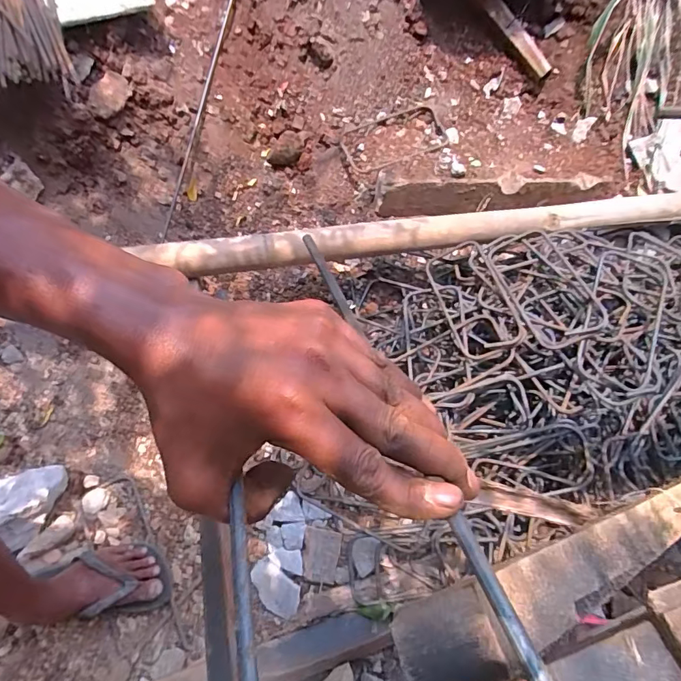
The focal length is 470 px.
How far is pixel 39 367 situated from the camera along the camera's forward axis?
0.945m

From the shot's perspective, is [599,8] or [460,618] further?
[599,8]

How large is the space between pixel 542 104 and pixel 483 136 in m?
0.250

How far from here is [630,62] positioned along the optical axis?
1270 millimetres

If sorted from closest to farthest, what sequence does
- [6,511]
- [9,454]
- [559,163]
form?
[6,511] → [9,454] → [559,163]

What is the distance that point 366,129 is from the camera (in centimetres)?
108.9

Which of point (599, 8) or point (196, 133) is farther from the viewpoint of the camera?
point (599, 8)

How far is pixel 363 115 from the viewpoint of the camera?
3.608ft

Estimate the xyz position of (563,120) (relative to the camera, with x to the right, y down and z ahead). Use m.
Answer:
(0.606, -0.598, 1.267)

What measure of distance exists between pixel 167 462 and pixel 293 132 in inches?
40.75

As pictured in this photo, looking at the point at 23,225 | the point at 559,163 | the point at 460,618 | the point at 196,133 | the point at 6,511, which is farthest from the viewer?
the point at 559,163

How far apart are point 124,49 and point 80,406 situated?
2.474ft

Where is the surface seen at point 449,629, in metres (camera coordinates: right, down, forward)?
(0.049, 0.130, 0.210)

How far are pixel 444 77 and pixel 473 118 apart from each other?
12.1 centimetres

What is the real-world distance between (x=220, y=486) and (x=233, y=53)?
45.98 inches

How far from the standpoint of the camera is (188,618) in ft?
2.797

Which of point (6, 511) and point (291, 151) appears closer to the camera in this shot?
point (6, 511)

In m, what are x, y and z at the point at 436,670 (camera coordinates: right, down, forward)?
(0.044, 0.150, 0.213)

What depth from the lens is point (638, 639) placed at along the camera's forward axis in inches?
7.01

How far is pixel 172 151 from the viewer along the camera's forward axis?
1071 millimetres

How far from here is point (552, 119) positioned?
1.262m

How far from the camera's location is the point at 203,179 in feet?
3.548

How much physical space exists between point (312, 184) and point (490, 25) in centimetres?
64.1
